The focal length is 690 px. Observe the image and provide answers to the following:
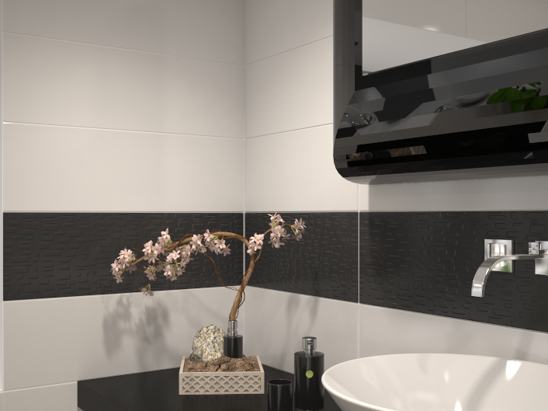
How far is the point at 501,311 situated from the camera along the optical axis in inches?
66.3

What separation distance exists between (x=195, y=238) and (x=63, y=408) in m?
0.71

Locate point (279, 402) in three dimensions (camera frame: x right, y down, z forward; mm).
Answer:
(14, 478, 1670)

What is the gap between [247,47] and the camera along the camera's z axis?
8.59 ft

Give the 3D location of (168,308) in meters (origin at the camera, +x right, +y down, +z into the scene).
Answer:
(-0.38, 0.37, 2.44)

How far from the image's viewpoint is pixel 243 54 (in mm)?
2636

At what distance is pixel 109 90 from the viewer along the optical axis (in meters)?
2.32

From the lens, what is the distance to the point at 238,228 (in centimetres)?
261

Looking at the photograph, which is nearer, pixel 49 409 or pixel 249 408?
pixel 249 408

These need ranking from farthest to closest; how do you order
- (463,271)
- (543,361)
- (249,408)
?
1. (249,408)
2. (463,271)
3. (543,361)

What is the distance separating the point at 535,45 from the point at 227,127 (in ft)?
4.69

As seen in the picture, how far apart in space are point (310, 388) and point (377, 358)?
245mm

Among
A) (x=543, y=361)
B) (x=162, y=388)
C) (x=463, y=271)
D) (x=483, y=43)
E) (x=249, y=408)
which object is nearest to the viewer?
(x=483, y=43)

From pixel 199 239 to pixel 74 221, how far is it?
424 mm

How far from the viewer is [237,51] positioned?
8.60 ft

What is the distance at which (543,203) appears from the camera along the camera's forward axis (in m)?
1.59

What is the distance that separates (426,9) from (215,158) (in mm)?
1183

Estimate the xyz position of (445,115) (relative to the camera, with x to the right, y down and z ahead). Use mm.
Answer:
(376, -197, 1528)

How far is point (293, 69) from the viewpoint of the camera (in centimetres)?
238

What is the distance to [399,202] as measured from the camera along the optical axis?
1.96 m

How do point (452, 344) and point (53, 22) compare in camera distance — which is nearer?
point (452, 344)

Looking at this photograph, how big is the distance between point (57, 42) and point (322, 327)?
1.27 m

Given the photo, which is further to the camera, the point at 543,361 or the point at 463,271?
the point at 463,271
